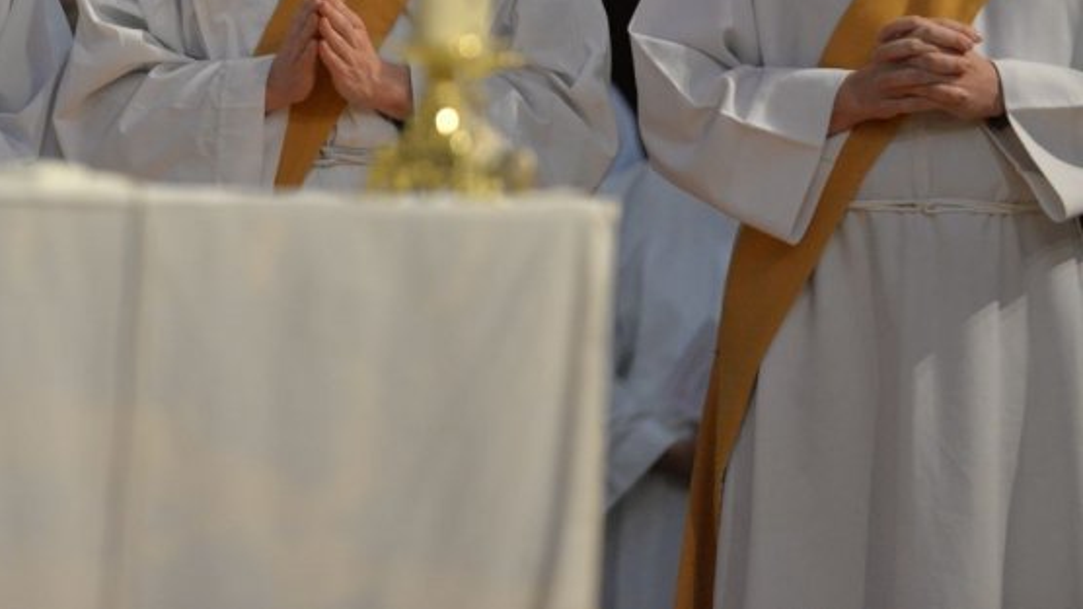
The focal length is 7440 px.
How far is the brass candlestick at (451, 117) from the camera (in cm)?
764.8
